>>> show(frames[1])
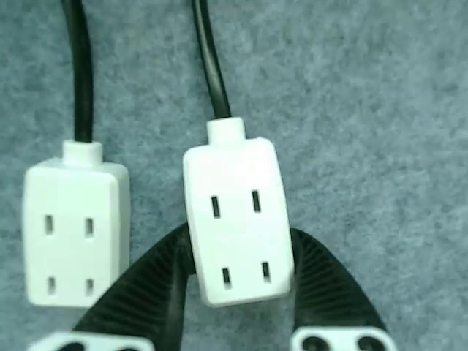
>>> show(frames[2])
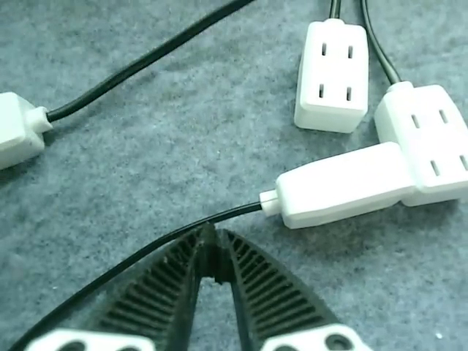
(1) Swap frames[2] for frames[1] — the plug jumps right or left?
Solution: left
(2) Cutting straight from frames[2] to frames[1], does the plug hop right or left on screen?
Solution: left
